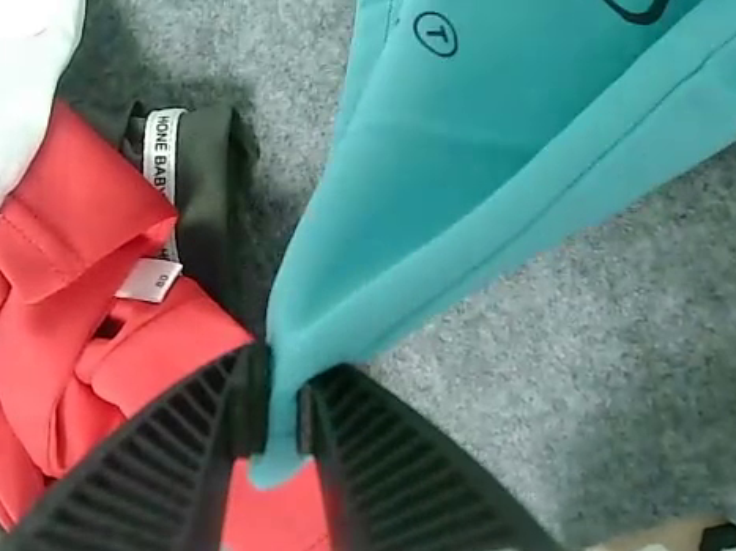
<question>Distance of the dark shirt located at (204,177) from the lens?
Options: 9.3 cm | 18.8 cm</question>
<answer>18.8 cm</answer>
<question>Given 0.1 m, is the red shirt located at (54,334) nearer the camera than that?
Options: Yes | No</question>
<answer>No</answer>
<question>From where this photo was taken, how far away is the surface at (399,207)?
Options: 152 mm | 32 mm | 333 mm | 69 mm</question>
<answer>152 mm</answer>
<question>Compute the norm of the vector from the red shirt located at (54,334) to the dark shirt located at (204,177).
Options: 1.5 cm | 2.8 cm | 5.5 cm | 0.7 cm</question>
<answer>5.5 cm</answer>
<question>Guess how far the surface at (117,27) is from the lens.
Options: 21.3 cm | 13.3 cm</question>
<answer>21.3 cm</answer>
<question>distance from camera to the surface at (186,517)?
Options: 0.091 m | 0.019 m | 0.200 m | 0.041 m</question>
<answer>0.091 m</answer>
